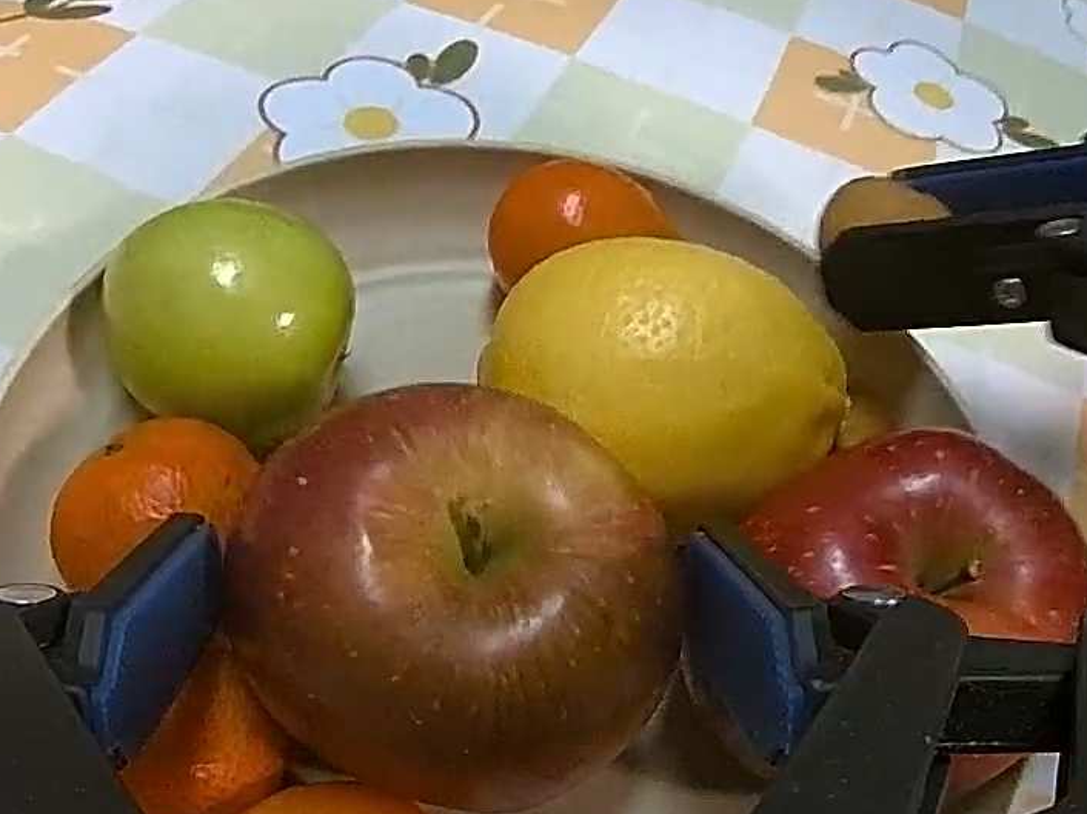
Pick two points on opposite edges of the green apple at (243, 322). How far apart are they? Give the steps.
Real size ≈ 4.7 cm
Endpoints: (103, 270), (344, 360)
Apparent size = √((344 - 103)² + (360 - 270)²) = 257 px
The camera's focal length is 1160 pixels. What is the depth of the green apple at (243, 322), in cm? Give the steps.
Distance = focal length · real size / apparent size = 1160 · 4.7 / 257 = 21.2 cm
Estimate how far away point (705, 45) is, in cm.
34.8
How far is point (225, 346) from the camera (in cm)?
19.7
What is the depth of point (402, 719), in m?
0.139
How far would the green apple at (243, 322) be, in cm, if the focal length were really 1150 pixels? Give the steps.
Distance = focal length · real size / apparent size = 1150 · 4.7 / 257 = 21.0 cm
